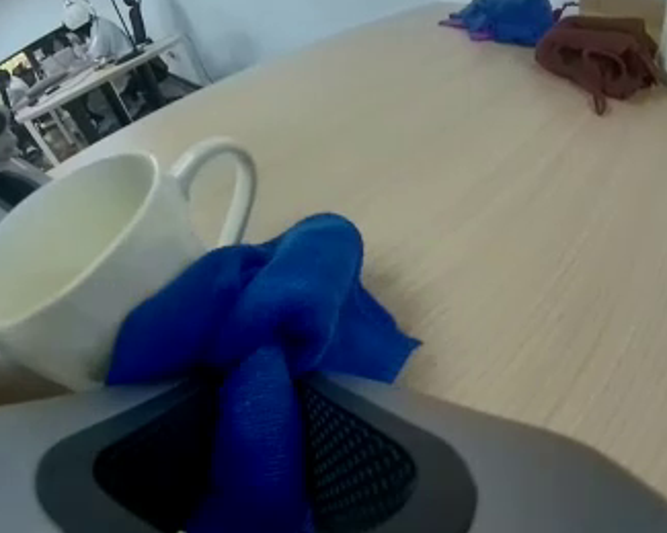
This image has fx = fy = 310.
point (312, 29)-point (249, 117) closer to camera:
Point (249, 117).
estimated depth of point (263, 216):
0.207 m.
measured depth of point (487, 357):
0.134 m.
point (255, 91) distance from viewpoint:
0.363 m.
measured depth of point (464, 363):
0.134 m.
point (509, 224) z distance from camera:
0.175 m.
